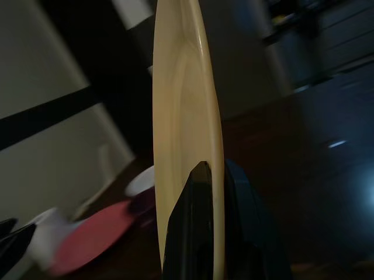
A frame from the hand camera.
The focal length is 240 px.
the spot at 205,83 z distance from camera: 0.07 metres
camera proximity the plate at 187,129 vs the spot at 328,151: The plate at 187,129
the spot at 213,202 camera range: 0.07 metres
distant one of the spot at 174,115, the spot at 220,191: The spot at 174,115
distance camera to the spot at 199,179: 0.08 metres
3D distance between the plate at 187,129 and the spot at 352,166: 0.33 metres
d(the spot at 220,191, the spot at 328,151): 0.44 metres
